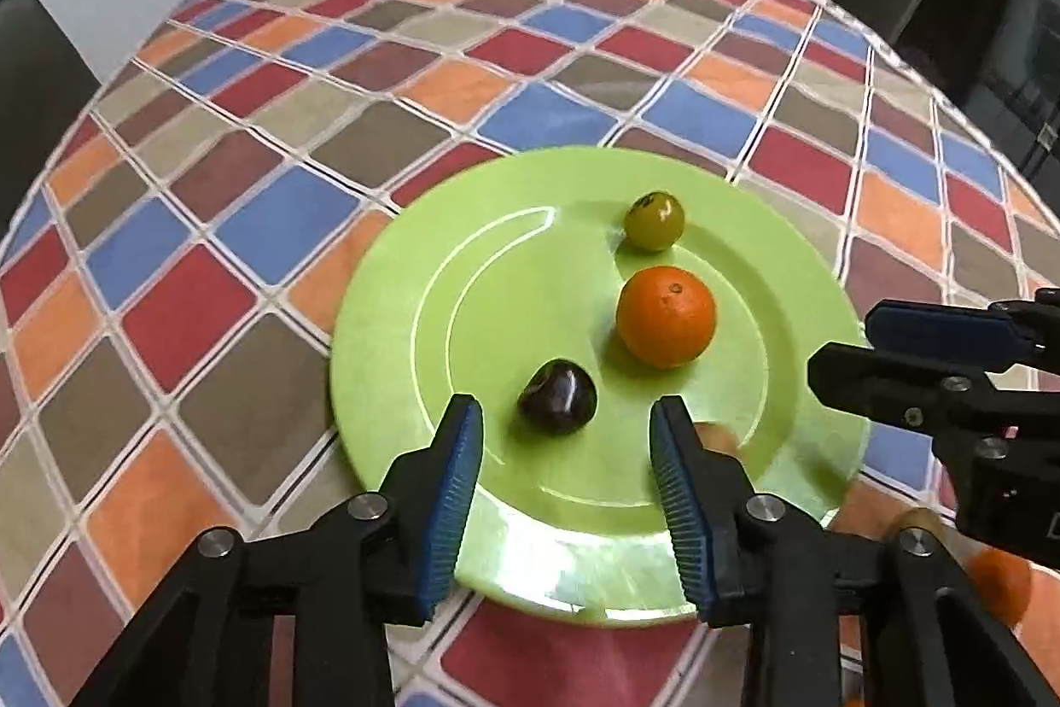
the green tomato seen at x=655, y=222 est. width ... 29 mm.
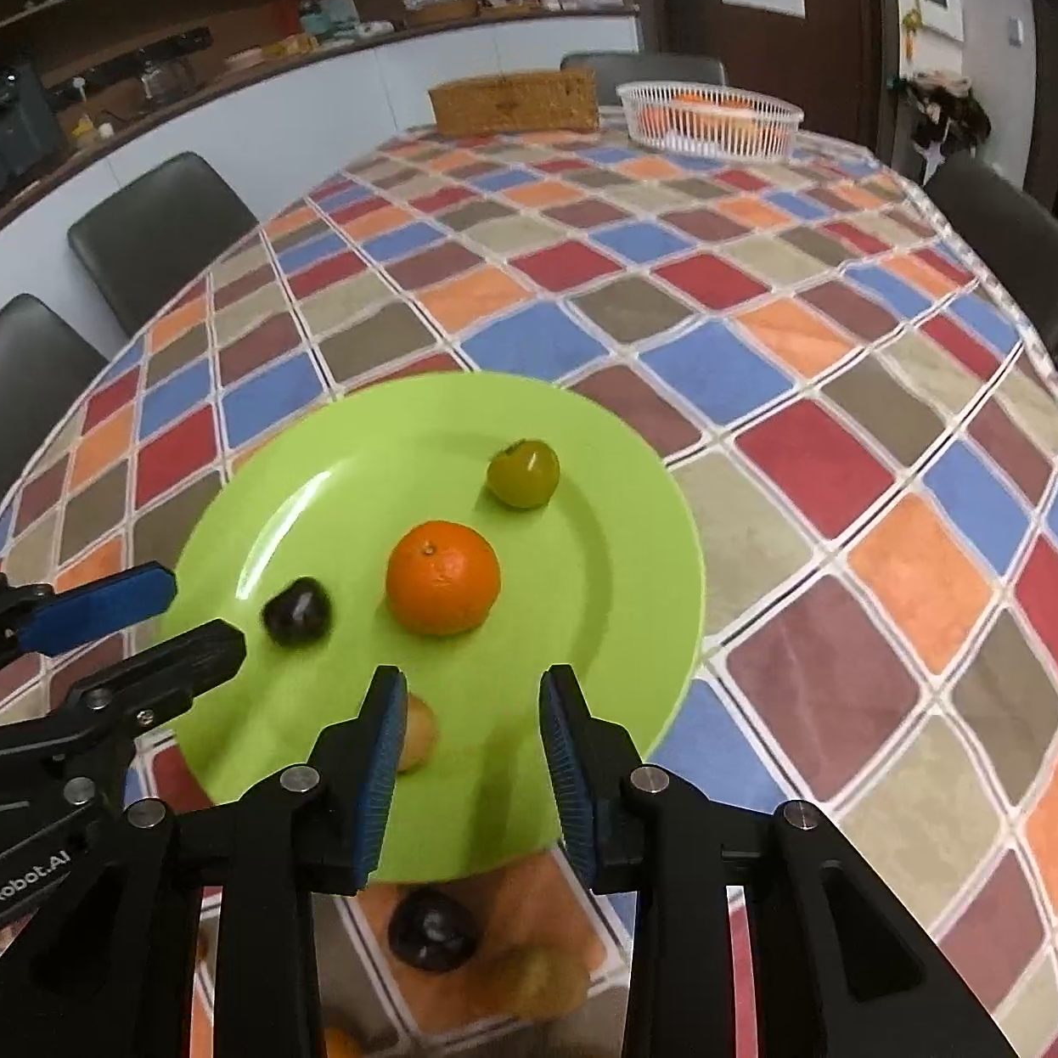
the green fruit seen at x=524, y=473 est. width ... 28 mm.
